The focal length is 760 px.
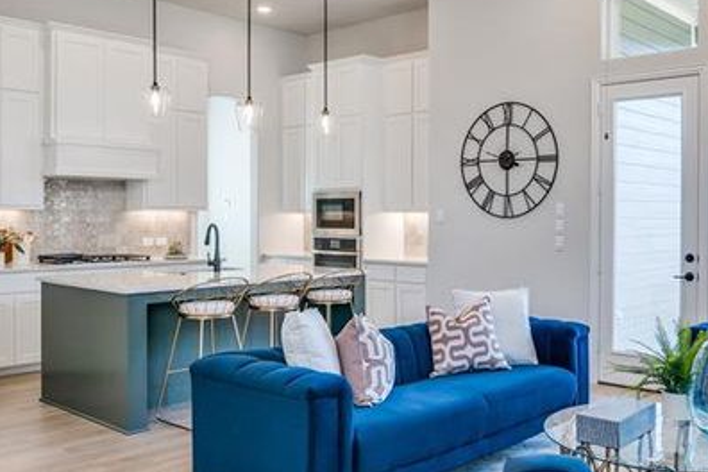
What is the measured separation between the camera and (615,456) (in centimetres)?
244

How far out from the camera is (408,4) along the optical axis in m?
7.85

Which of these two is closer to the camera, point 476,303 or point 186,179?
point 476,303

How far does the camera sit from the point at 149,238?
25.5ft

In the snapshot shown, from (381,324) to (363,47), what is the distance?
3.17 meters

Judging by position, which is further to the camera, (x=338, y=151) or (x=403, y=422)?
(x=338, y=151)

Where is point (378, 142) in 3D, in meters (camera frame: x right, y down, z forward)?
(0.27, -0.96, 7.80)

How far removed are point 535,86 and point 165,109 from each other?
3.52 meters

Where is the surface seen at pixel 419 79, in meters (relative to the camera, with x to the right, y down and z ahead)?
(0.67, -1.55, 7.49)

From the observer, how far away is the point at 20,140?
21.5 feet

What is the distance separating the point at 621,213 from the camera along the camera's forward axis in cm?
574

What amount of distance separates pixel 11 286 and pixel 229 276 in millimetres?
2095

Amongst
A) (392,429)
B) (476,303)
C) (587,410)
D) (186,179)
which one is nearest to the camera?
(587,410)

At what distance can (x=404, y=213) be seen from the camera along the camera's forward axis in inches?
310

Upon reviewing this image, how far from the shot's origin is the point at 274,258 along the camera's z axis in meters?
8.83

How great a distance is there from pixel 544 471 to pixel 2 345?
18.0ft

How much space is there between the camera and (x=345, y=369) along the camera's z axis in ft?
11.6

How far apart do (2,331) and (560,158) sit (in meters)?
4.63

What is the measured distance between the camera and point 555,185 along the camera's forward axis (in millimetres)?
6090

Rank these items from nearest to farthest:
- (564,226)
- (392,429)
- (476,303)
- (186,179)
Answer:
(392,429) → (476,303) → (564,226) → (186,179)

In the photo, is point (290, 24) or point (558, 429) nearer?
point (558, 429)

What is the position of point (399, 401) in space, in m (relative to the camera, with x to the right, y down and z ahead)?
(0.22, 0.76, 3.52)

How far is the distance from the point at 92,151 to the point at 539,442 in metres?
4.60
